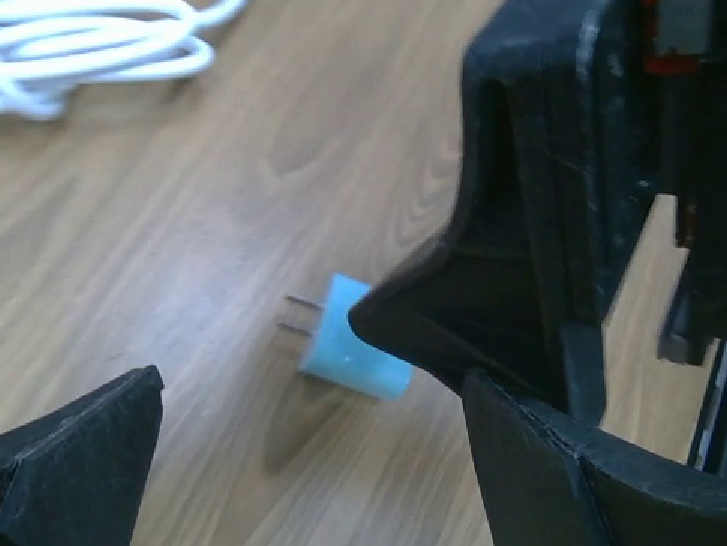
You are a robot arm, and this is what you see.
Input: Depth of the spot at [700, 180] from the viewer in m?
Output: 0.111 m
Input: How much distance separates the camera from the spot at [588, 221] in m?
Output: 0.090 m
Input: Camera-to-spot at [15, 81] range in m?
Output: 0.219 m
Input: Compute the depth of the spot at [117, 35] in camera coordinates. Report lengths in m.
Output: 0.252 m
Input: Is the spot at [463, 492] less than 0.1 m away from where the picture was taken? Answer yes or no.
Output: No
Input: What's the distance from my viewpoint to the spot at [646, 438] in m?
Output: 0.302 m
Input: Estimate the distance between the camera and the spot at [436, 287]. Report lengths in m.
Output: 0.145 m
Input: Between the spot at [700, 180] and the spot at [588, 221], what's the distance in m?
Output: 0.036 m
